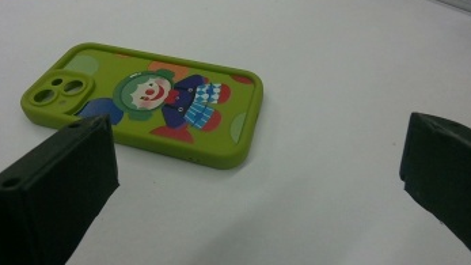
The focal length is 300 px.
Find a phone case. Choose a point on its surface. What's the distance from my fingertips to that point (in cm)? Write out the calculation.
Where the fingertips would meet: pixel (259, 121), depth ~ 11.4 cm
Phone case: pixel (179, 103), depth ~ 19.4 cm
Ahead = object depth - fingertip depth = 19.4 - 11.4 = 8.0 cm
Right of the fingertips ~ -4.6 cm
Down from the fingertips ~ -0.6 cm
Distance = sqrt(ahead**2 + right**2 + down**2) = sqrt(8.0**2 + (-4.6)**2 + (-0.6)**2) = 9.2 cm
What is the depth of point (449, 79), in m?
0.237
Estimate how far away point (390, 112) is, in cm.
21.0
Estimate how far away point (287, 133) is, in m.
0.193
